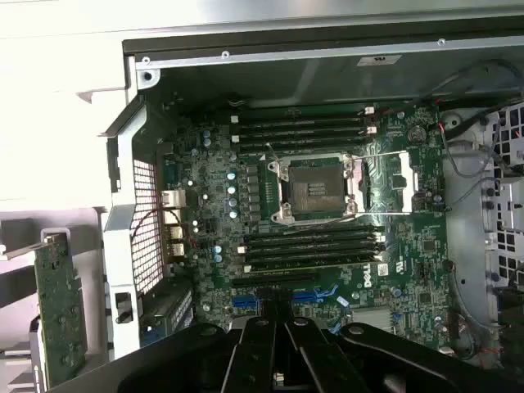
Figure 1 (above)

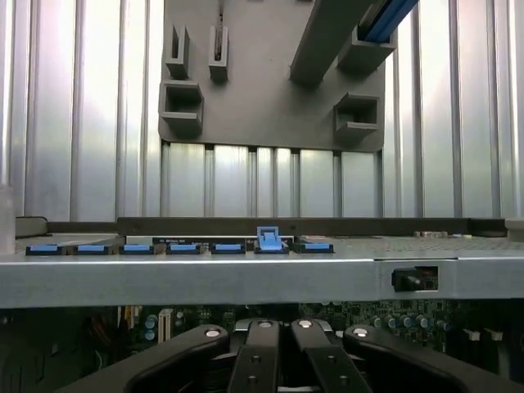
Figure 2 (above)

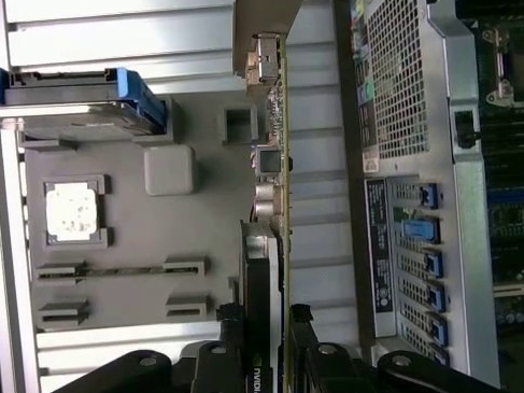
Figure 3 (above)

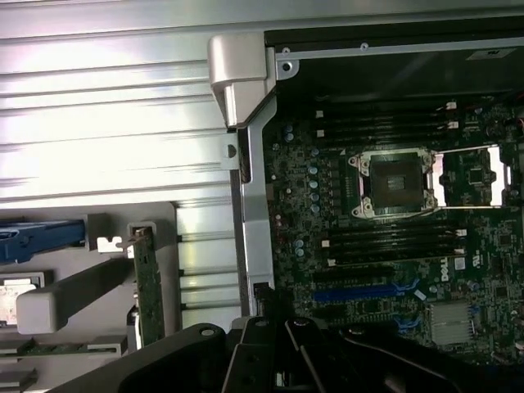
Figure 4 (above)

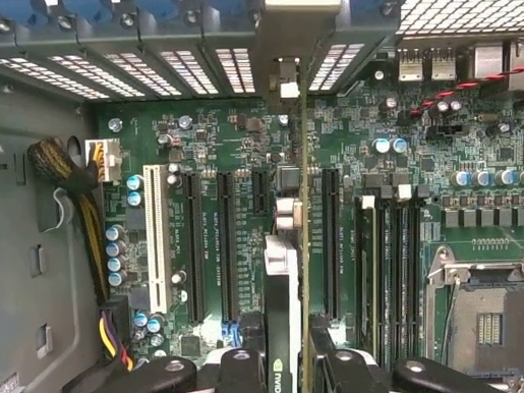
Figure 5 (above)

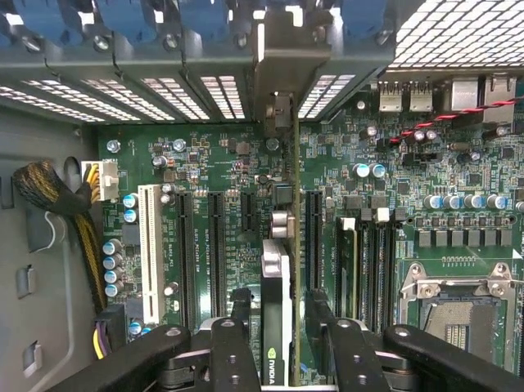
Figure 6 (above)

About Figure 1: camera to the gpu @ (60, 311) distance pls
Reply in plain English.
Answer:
The gpu @ (60, 311) sits about 31.0 cm away.
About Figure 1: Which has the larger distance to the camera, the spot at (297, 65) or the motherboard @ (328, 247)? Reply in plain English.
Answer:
It's the motherboard @ (328, 247).
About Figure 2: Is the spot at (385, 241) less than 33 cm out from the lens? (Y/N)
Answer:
Y
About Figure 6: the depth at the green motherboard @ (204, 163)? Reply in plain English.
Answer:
I'd estimate 20.5 cm.
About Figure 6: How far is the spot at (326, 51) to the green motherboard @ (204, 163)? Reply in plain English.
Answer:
That's roughly 12.6 cm.
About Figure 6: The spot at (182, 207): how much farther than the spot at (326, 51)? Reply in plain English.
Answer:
Looks like 11.0 cm.
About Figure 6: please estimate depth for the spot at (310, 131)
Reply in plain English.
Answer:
Roughly 20.3 cm.
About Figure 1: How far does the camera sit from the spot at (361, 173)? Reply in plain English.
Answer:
About 34.2 cm from the camera.
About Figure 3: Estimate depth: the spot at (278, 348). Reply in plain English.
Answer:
Looks like 14.1 cm.
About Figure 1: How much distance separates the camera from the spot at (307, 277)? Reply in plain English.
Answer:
Roughly 35.4 cm from the viewpoint.
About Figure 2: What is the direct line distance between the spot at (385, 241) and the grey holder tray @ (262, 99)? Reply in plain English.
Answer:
Roughly 17.0 cm.
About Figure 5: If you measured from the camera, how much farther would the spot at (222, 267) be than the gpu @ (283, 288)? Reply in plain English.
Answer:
It's 11.4 cm deeper.
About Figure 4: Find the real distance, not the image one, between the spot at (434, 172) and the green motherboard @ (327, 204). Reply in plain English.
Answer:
Roughly 12.1 cm.
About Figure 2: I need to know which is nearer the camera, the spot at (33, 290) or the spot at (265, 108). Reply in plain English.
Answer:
The spot at (33, 290) is closer to the camera.
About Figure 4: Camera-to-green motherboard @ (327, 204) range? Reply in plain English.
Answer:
Depth: 35.4 cm.
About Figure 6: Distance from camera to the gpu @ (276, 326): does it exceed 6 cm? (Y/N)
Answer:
Y
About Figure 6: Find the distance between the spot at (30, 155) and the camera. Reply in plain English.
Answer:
I'd estimate 15.4 cm.
